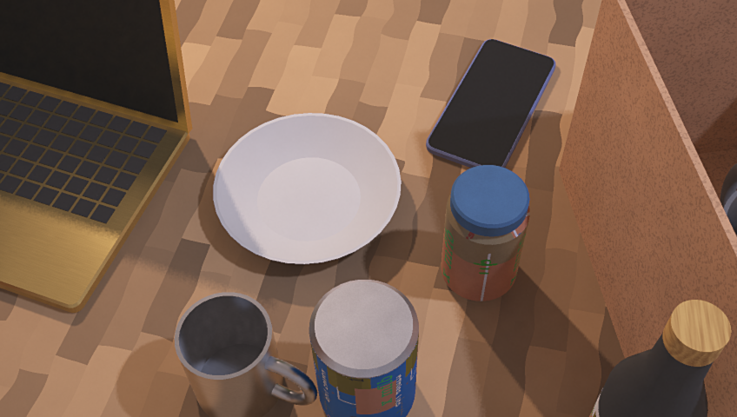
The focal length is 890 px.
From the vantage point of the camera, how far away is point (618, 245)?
0.676 meters

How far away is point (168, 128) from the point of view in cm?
82.7

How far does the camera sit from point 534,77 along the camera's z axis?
0.859 metres

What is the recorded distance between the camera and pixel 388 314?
0.598m

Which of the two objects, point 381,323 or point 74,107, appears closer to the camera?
point 381,323

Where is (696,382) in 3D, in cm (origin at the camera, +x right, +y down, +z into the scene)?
(17.6, 9.4, 47.8)

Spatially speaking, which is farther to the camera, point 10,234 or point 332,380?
point 10,234

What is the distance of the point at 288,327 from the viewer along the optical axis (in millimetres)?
717

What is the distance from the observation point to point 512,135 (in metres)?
0.818

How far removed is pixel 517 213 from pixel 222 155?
1.003 ft

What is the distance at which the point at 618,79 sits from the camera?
0.630 metres

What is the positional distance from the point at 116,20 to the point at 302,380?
1.162 feet

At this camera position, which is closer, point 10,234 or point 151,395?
point 151,395

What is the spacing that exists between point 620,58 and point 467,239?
0.168m

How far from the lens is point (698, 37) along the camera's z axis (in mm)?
681

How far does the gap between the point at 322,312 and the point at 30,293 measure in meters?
0.277

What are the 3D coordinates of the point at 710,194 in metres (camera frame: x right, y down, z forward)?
(0.198, -0.008, 0.515)

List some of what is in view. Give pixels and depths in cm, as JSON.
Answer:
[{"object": "jar", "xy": [484, 232], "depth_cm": 64.5}, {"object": "plate", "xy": [307, 188], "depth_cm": 79.3}]
